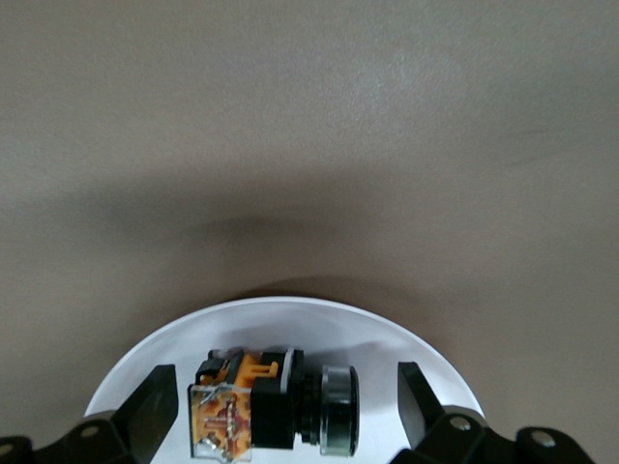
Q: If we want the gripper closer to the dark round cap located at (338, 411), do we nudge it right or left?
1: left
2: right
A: 2
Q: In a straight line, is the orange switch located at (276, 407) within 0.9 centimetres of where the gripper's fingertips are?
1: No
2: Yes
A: 1
